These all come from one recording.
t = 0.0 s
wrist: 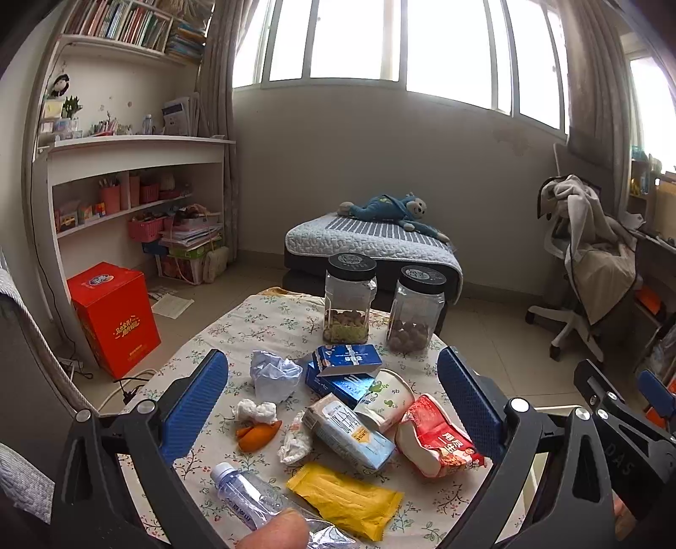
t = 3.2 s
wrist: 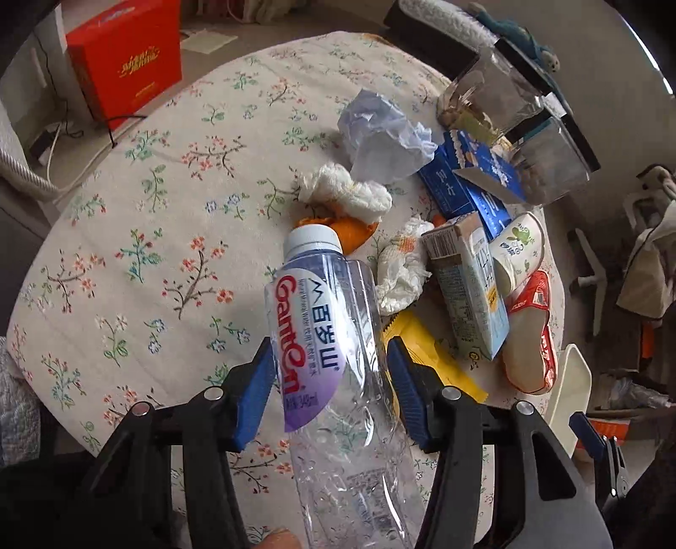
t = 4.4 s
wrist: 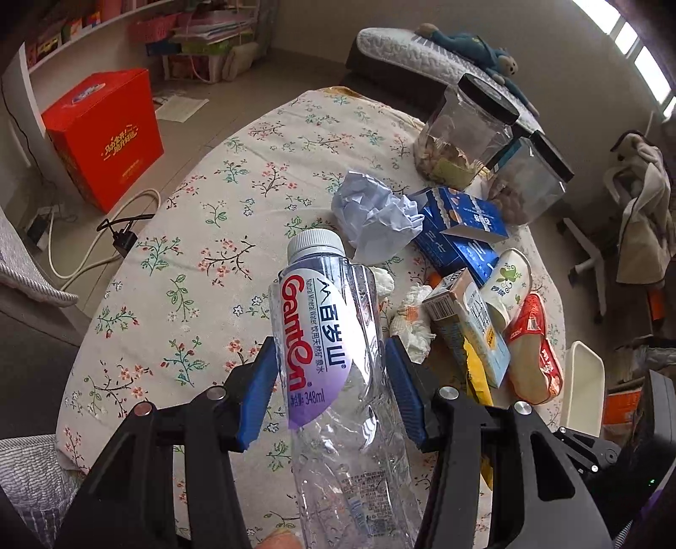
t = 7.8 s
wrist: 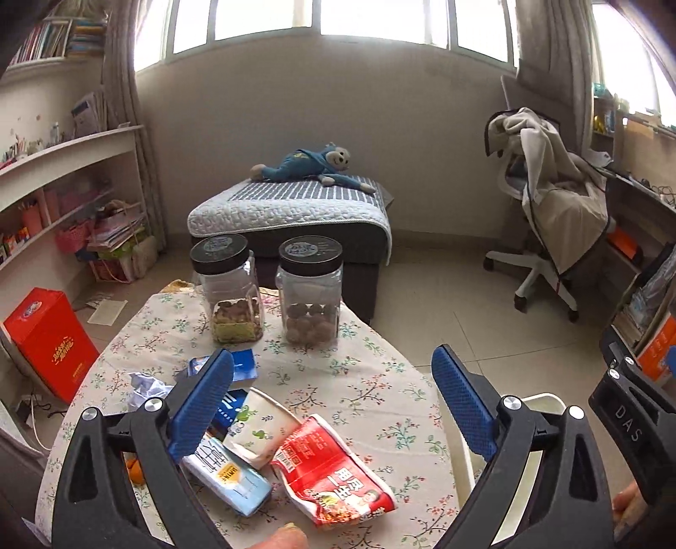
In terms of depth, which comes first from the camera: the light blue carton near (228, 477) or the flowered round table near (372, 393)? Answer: the light blue carton
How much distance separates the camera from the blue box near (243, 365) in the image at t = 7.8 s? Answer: 31.4 cm
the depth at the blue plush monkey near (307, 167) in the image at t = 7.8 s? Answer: 86.0 cm
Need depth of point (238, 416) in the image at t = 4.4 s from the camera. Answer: 7.1 cm
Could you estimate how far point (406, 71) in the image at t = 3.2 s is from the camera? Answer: 29.5 cm
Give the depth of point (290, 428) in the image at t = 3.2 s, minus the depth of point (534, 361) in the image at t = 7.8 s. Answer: -56.4 cm
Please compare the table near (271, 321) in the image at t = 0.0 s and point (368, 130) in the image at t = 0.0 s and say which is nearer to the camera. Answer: the table near (271, 321) in the image at t = 0.0 s
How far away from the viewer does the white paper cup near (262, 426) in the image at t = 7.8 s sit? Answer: 24.4 cm
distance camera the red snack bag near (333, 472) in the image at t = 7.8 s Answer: 21.8 cm
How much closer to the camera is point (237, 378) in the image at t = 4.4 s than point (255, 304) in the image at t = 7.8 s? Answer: 32.7 cm
